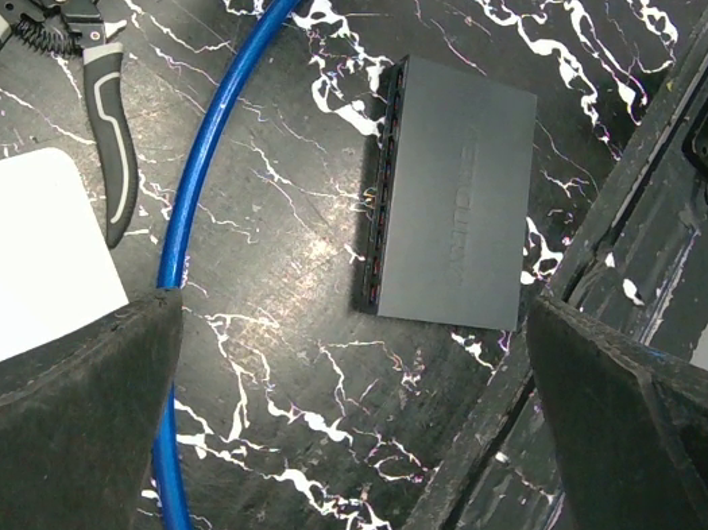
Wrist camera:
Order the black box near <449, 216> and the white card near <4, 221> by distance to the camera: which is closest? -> white card
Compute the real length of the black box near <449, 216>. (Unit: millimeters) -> 155
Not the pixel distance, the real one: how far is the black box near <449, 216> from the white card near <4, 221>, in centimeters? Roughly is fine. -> 24
